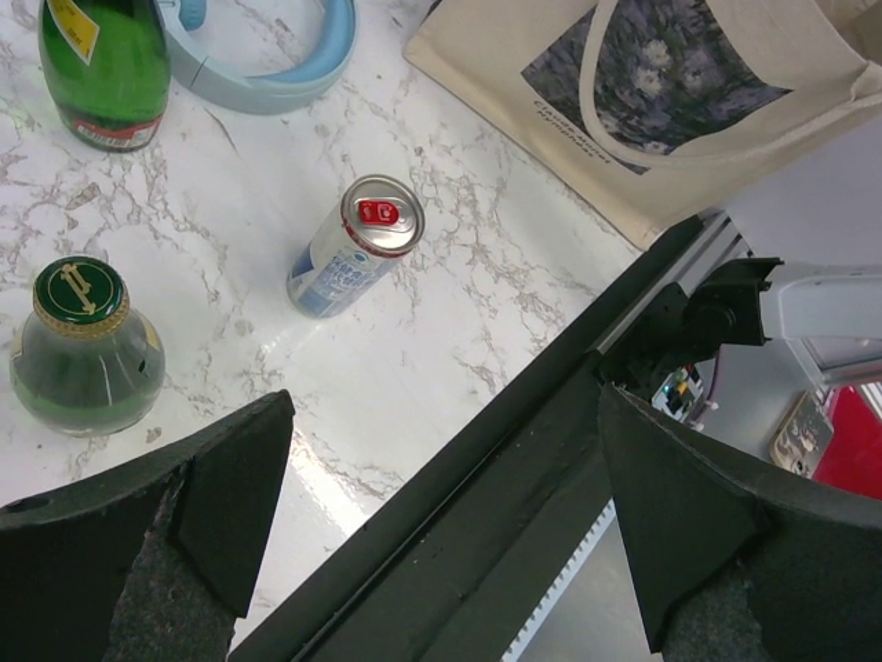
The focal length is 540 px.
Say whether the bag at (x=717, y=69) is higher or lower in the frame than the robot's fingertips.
Higher
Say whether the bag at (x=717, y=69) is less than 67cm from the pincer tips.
Yes
